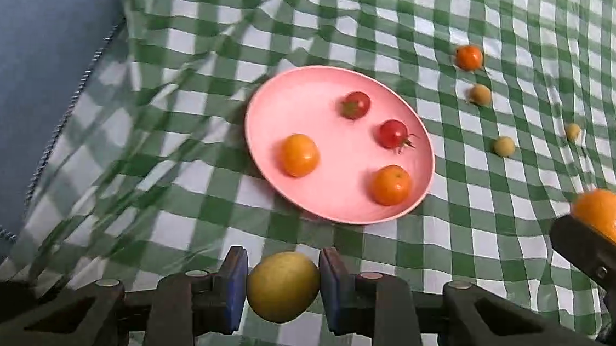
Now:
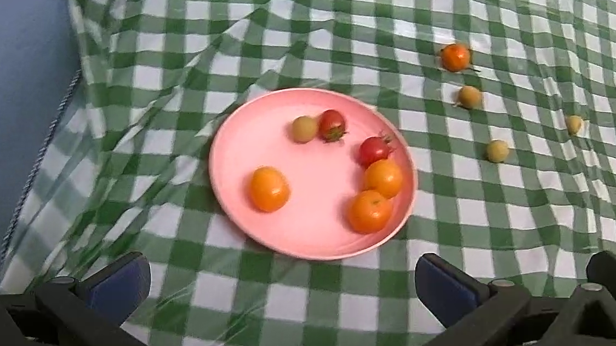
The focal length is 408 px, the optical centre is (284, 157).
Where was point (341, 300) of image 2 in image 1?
[362, 265]
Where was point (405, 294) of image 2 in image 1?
[420, 265]
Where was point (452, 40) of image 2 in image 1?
[467, 42]
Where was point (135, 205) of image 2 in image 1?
[167, 159]
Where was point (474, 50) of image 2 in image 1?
[487, 54]
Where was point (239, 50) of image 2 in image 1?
[270, 26]
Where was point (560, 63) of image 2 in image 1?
[564, 75]
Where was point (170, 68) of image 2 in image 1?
[203, 35]
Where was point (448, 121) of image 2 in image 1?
[460, 114]
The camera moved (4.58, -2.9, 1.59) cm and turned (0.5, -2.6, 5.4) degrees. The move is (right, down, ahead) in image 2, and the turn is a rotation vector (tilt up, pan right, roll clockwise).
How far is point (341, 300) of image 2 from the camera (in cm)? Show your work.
In image 1: (362, 265)
Lens distortion: too large to triangulate
Estimated depth ≈ 32.7 cm
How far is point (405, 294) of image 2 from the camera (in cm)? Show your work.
In image 1: (420, 265)
Lens distortion: too large to triangulate
Estimated depth ≈ 33.1 cm
